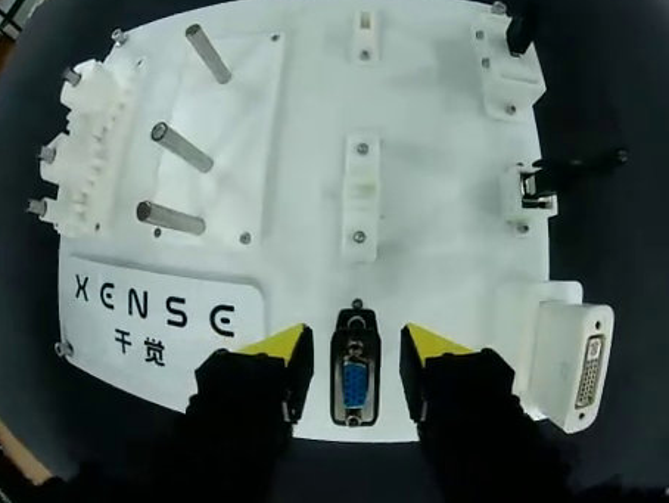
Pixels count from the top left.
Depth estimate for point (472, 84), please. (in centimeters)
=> About 13.3 centimeters.
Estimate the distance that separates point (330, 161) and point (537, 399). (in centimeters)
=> Estimated: 13.3 centimeters.
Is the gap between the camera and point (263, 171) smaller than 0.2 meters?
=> yes
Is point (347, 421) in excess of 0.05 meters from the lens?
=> yes
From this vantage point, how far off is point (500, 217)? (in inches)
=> About 5.0 inches from the camera.
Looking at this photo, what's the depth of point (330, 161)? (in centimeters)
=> I'd estimate 13.8 centimeters.
